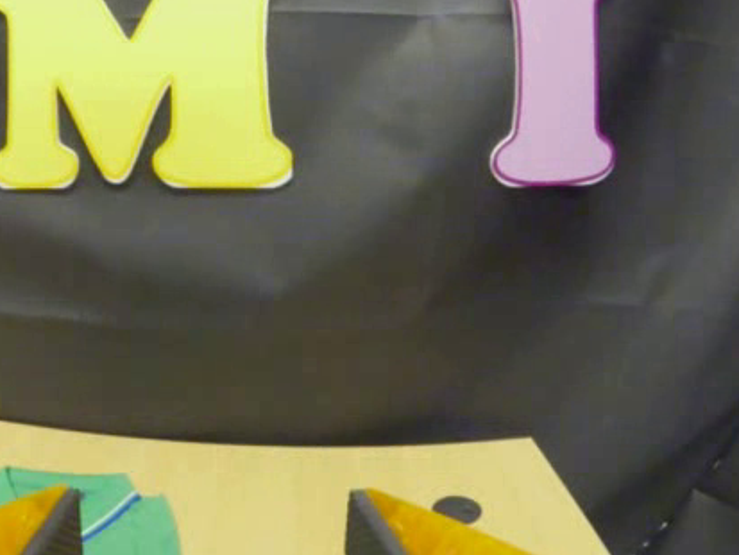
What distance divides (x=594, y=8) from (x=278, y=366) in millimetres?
621

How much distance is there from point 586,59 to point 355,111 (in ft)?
0.944

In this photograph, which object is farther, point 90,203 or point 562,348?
point 562,348

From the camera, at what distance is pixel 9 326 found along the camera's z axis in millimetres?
610

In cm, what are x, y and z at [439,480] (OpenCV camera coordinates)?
(9.4, 27.0, 64.7)

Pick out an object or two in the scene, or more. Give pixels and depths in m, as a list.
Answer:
- black cloth wall (235, 301): 0.637 m

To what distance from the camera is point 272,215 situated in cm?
62.3

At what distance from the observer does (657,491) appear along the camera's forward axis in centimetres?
78.2

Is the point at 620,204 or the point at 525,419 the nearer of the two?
the point at 620,204

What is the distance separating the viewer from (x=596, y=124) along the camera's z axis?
0.626 m

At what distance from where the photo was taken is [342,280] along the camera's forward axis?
649 millimetres

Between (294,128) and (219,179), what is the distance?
4.16 inches

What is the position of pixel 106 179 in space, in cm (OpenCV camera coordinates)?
(-29.3, -12.5, 59.4)

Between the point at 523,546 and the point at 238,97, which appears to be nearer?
the point at 523,546

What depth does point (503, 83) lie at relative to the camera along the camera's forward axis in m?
0.608

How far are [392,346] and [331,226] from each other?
0.180 m

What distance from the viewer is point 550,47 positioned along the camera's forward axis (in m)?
0.593

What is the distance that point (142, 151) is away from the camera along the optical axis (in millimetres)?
592
